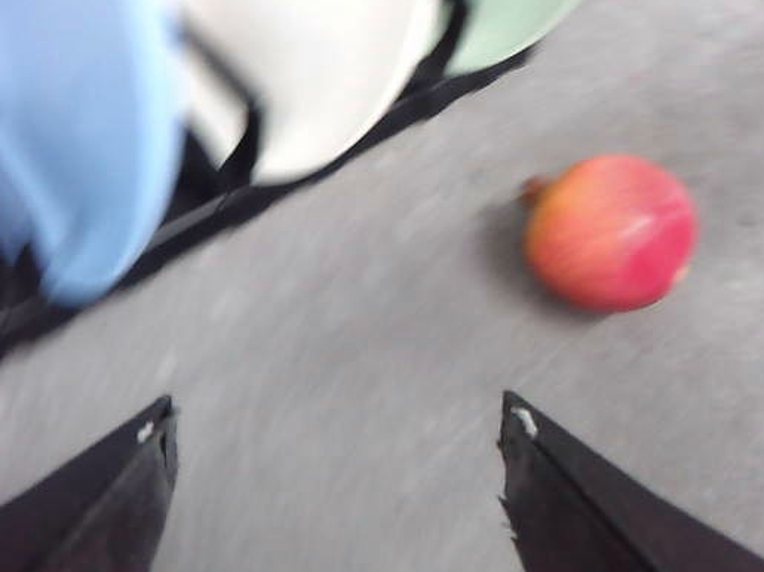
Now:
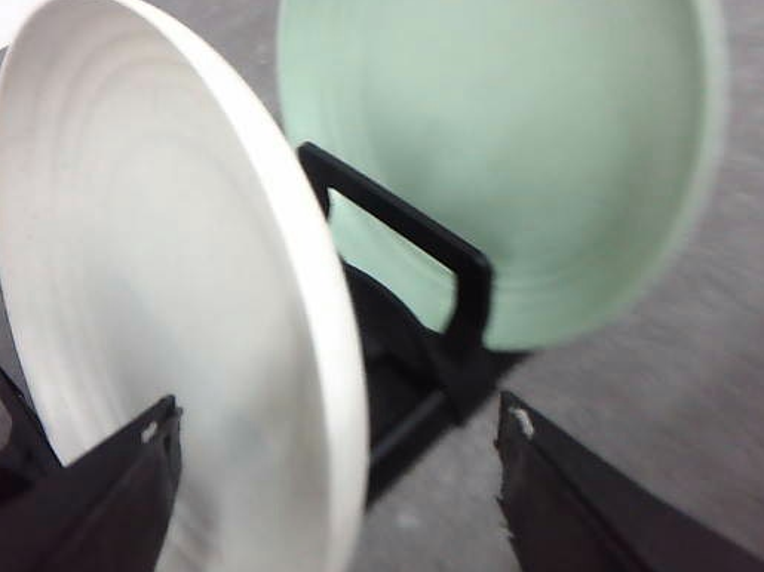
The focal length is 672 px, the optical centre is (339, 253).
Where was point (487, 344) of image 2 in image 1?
[451, 68]
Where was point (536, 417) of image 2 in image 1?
on the gripper
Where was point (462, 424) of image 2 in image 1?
[425, 122]
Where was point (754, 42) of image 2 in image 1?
out of view
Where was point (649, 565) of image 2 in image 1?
on the gripper
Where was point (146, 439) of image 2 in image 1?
on the gripper
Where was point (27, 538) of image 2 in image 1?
on the gripper
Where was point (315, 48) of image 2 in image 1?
out of view
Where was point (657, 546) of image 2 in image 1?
on the gripper
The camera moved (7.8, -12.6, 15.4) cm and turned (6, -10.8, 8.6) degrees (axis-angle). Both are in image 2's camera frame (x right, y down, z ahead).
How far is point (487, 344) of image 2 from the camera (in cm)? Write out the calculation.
Same point in image 1: (451, 68)
Lens distortion: small
Without the rotation = (451, 68) rotated by (-6, 10.8, -8.6) degrees = (557, 111)
Disparity in y = 111 - 344 = -233 px
Pixels from centre = 111 - 253 = -142 px
Depth = (focal length * move down - pixels from centre * move ahead) / disparity = (672 * (-12.6) - (-142) * 15.4) / (-233) = (-8467.2 - (-2186.8)) / (-233) = -6280.4 / (-233) = 27.0 cm
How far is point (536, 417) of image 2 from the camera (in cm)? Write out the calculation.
Same point in image 1: it moves with the camera, so can't triangulate
Depth by eye ~ 11.8 cm
